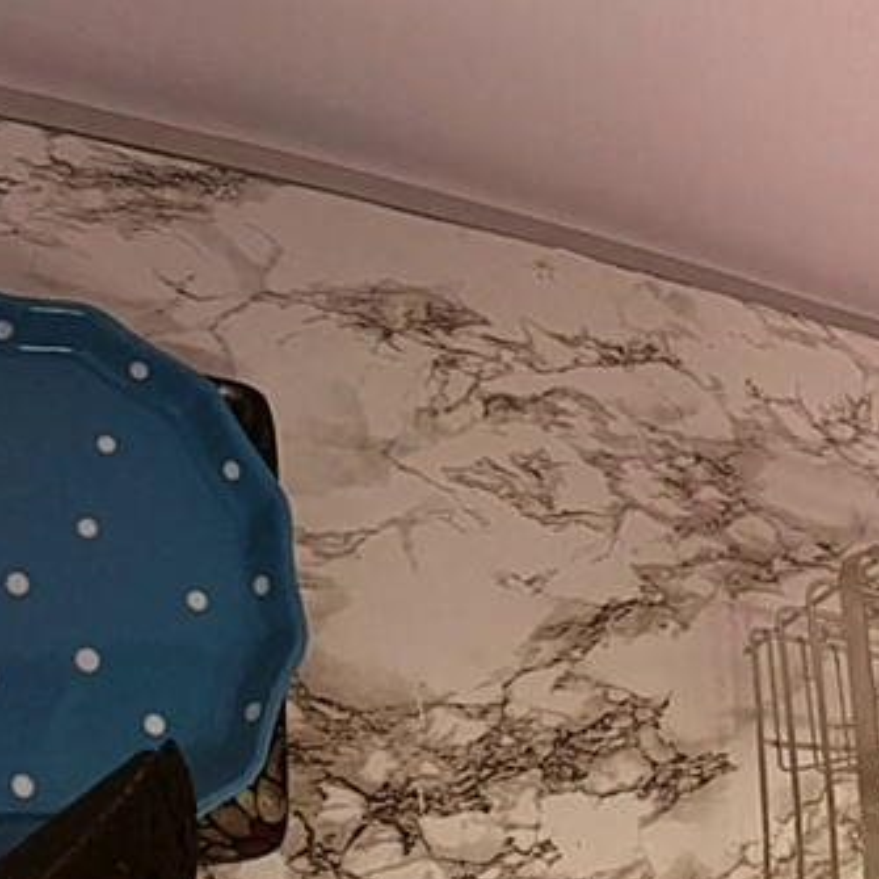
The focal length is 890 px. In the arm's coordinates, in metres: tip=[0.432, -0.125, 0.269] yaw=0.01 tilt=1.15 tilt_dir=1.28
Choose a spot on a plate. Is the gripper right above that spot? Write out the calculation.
Plate: at (3, 552)
Spot straight below the gripper: (169, 856)
Gap right in the picture ≈ -0.080 m
Gap up in the picture ≈ 0.082 m
Picture right, in the arm's axes = (cos(yaw), sin(yaw)) = (cos(0.01), sin(0.01)) = (1.000, 0.010)
Picture up, in the arm's axes = (-sin(yaw), cos(yaw)) = (-0.010, 1.000)
Move = gap right · picture right + gap up · picture up = -0.080 · (1.000, 0.010) + 0.082 · (-0.010, 1.000) = (-0.081, 0.081) m
New position = tip + move = (0.432, -0.125) + (-0.081, 0.081) = (0.351, -0.044) m
Distance to move = √((-0.081)² + 0.081²) = 0.115 m
Lined up (within 0.02 m)? 0.115 ≥ 0.02, so no
